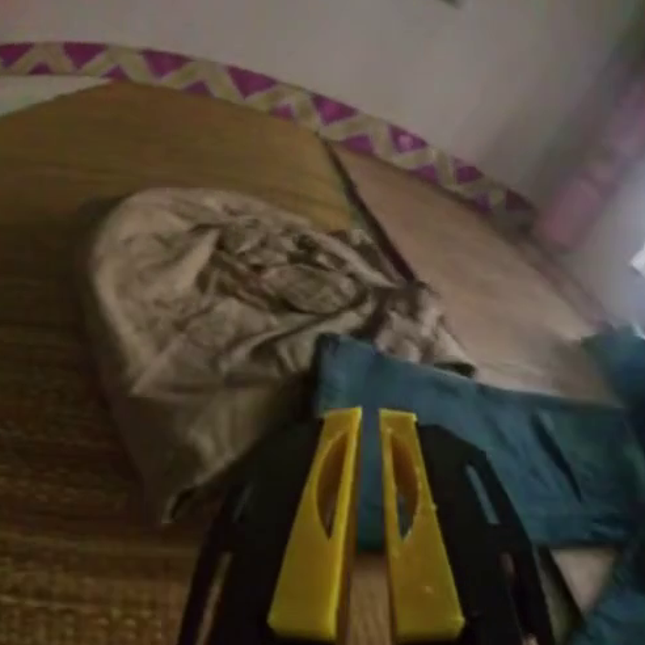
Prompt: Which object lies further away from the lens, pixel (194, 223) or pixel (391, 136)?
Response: Pixel (391, 136)

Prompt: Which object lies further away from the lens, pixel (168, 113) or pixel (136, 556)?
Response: Pixel (168, 113)

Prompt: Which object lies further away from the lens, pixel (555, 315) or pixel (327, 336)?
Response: Pixel (555, 315)

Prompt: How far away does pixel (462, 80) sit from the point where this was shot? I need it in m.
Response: About 1.708 metres

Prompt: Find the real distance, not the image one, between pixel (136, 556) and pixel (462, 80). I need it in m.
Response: About 2.261 metres

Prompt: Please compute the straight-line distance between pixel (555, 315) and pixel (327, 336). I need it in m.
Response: About 1.073 metres

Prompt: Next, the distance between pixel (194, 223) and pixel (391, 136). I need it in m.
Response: About 1.754 metres

